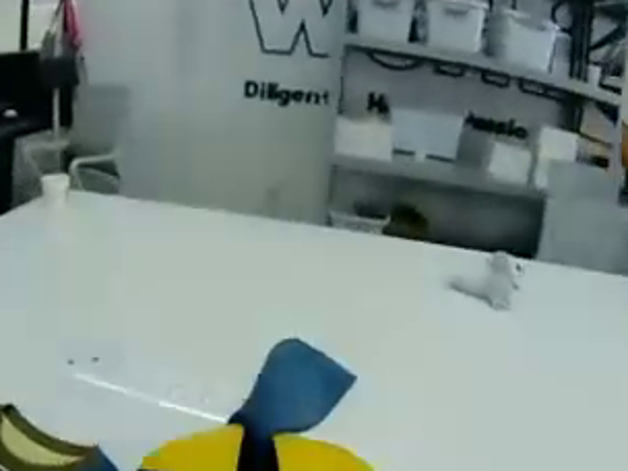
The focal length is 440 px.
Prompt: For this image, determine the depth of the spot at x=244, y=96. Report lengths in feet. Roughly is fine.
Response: approximately 8 feet

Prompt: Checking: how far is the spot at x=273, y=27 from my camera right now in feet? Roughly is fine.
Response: approximately 8 feet

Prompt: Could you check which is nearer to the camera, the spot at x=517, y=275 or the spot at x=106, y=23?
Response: the spot at x=517, y=275

